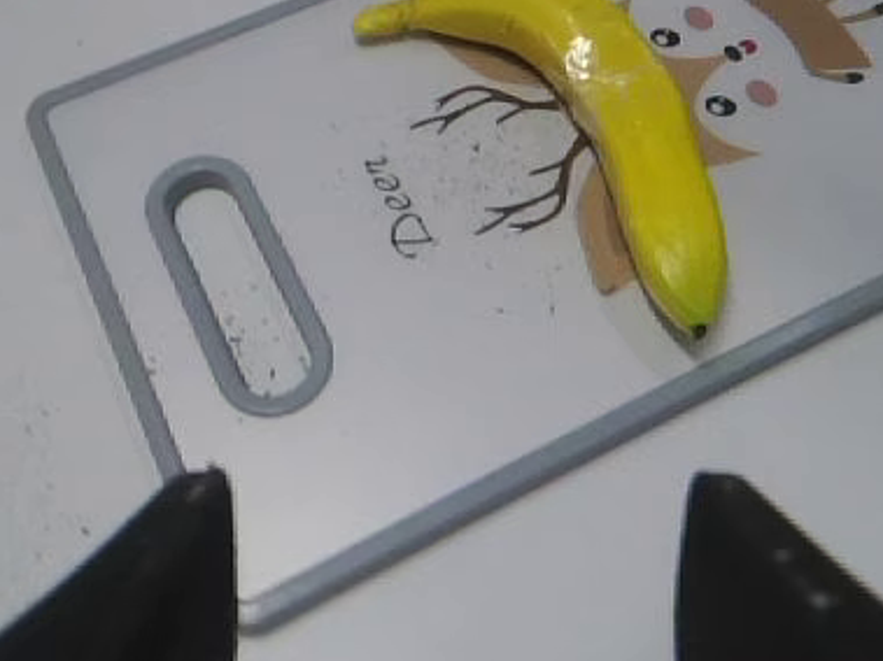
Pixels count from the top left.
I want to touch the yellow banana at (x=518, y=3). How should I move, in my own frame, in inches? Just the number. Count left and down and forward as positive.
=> (-1.0, -0.4, 13.2)
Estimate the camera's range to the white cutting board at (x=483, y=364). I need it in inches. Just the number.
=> 15.3
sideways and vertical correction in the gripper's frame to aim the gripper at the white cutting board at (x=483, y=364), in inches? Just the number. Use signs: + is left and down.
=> (-0.5, 3.9)
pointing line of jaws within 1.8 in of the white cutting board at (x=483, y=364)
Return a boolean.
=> False
